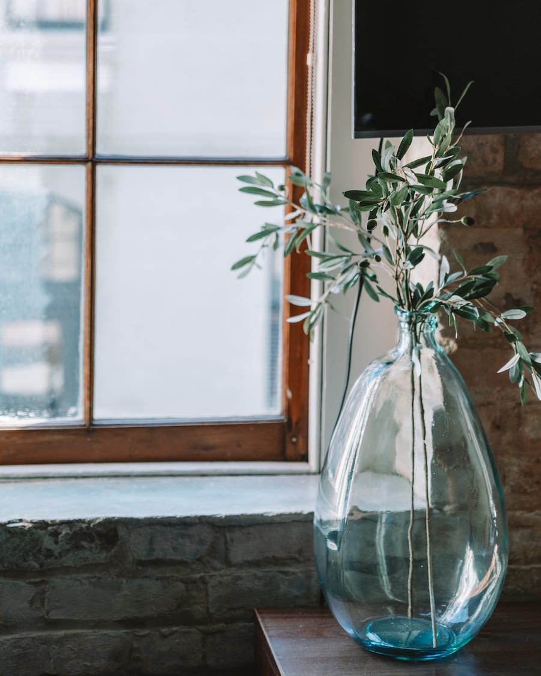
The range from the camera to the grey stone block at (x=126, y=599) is 1.61m.
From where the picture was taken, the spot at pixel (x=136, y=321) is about 1.83m away.
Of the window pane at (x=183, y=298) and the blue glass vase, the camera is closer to the blue glass vase.
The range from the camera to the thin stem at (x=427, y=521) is 1.41m.
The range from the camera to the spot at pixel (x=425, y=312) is 1.42m.
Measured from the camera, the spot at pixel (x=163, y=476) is 1.81m away.
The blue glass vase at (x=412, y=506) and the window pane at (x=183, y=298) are 0.60m apart.
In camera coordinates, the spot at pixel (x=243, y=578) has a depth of 1.63m.
